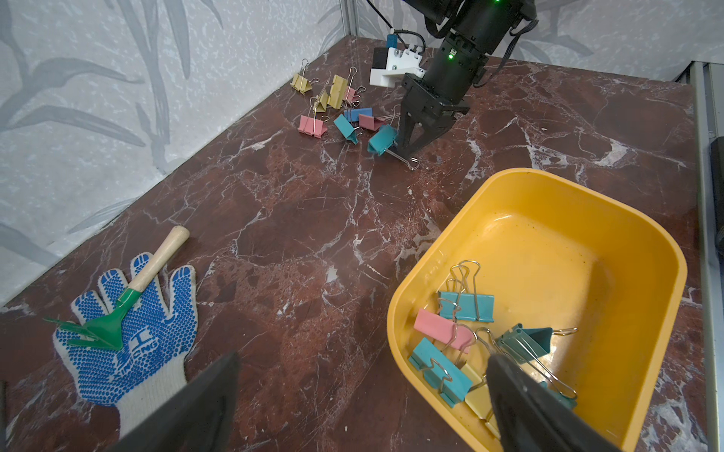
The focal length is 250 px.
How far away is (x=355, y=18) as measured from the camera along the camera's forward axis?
71.4 cm

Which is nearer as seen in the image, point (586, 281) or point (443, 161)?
point (586, 281)

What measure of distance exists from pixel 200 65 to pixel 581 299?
0.663 meters

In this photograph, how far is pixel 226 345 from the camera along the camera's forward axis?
0.277m

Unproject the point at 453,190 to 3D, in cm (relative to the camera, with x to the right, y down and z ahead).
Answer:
(13.1, -4.4, 35.8)

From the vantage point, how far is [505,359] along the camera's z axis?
0.282ft

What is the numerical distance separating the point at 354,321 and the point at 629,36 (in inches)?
27.09

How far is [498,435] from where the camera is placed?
0.672ft

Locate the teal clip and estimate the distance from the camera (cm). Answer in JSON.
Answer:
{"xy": [382, 139], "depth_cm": 39.5}

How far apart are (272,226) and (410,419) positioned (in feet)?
0.886

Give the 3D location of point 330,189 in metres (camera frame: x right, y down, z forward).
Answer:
(-0.045, -0.050, 0.388)

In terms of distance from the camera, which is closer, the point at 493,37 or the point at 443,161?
the point at 493,37

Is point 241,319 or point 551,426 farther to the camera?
point 241,319

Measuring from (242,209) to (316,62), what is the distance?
434mm

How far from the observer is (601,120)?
39.7 centimetres

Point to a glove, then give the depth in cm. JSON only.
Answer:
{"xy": [129, 332], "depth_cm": 29.2}

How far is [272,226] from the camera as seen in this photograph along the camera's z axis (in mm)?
360

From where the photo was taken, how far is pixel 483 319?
0.240 metres

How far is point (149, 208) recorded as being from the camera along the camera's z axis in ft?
1.347
